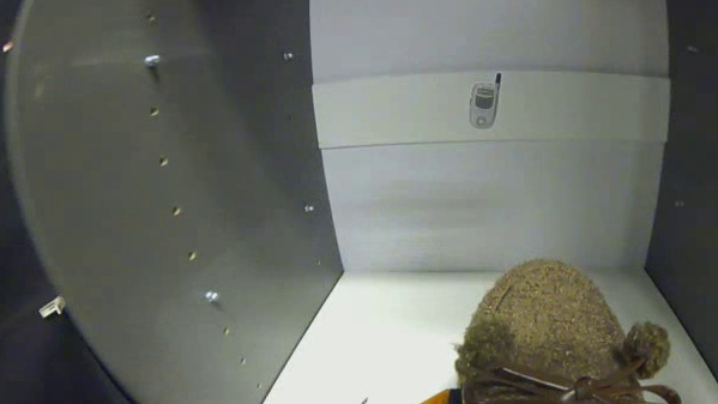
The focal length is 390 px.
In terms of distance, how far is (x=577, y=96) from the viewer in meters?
0.299

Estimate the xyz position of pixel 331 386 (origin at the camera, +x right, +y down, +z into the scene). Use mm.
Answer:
(-28, 151, 260)

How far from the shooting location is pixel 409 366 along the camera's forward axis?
26.8 cm

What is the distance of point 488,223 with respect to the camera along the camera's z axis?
0.367 m

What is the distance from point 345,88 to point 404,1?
0.357 feet

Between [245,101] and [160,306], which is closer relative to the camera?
[160,306]

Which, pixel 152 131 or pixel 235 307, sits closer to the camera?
pixel 152 131

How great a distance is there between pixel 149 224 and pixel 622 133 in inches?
14.69

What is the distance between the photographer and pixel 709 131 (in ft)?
0.658

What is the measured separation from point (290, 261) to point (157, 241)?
5.99 inches

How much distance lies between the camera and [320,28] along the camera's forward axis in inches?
14.05

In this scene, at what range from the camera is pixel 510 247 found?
1.213 feet

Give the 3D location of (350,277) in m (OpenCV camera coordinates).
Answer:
(-0.011, 0.092, 0.420)

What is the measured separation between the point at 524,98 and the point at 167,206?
0.295m

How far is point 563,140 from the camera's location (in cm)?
31.6

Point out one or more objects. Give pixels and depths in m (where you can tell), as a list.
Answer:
- brown shoe (562, 375)
- open shoe cabinet (179, 182): 0.217 m

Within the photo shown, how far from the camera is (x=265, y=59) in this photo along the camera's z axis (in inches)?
11.82

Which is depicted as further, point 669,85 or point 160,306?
point 669,85
